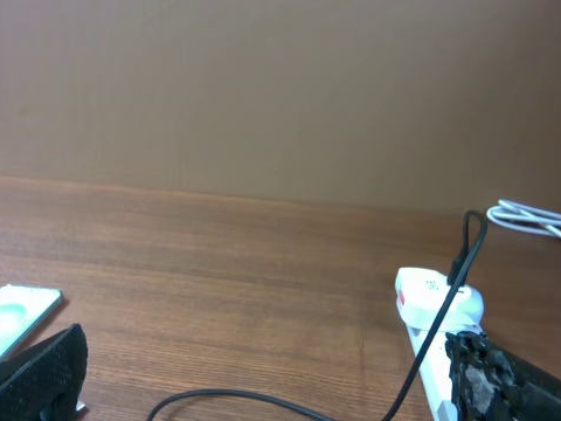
[INFO] more remote of point (x=124, y=331) and point (x=343, y=297): Point (x=343, y=297).
[INFO] lens-to-point (x=497, y=63) distance: 21.3 in.
[INFO] point (x=476, y=170) camera range: 24.1 in.
[INFO] distance from point (x=124, y=331) to point (x=192, y=354): 2.8 in.
[INFO] depth of point (x=192, y=354): 13.0 in.
[INFO] distance between point (x=343, y=297) and point (x=497, y=63): 16.0 in.
[INFO] point (x=257, y=248) observed depth: 19.8 in.
